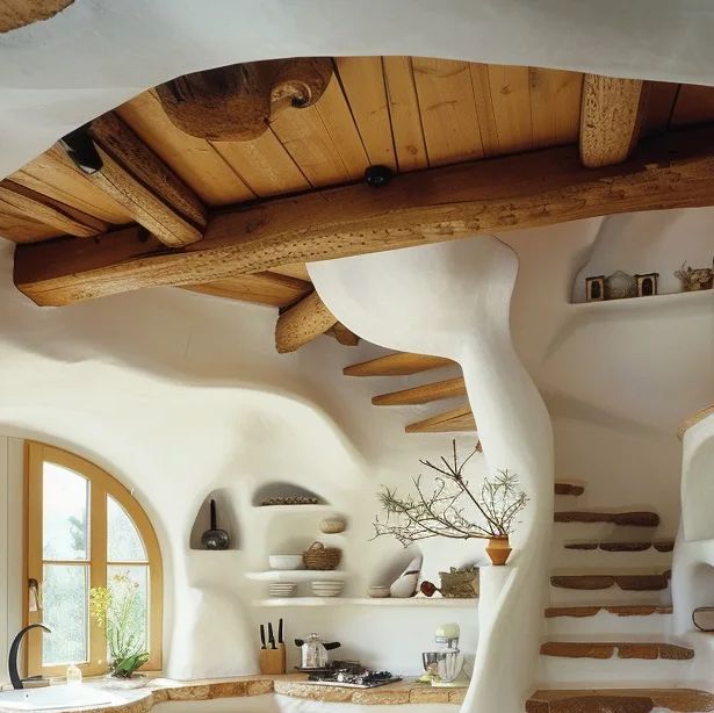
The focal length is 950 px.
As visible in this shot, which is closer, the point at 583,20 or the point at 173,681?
the point at 583,20

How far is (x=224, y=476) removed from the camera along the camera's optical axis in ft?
19.5

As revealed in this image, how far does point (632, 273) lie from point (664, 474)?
1.36m

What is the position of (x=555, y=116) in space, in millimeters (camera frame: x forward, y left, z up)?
(2900, -603, 728)

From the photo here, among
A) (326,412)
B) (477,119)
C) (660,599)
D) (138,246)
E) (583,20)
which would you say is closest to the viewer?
(583,20)

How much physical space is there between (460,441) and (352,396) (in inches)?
29.0

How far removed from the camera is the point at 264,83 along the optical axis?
7.64 feet

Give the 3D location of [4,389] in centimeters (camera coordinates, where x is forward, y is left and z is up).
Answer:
(456, 169, -16)

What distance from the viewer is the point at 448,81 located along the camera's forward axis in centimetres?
266

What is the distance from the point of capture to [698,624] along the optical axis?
174 inches

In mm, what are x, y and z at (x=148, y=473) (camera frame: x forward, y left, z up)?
(5777, 1264, -706)

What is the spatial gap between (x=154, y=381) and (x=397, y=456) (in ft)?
5.84

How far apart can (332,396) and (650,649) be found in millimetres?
2411

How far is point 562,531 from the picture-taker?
207 inches

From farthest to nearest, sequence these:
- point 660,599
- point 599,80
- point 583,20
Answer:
point 660,599 > point 599,80 > point 583,20

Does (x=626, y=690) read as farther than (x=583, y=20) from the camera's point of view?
Yes

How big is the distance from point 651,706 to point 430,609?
2021mm

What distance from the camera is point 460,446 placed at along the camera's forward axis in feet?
19.7

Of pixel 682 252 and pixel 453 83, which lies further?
pixel 682 252

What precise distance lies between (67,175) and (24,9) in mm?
1832

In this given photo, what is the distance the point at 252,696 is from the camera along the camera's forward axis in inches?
221

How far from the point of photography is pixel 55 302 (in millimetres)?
4289

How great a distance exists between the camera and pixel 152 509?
5.97 metres
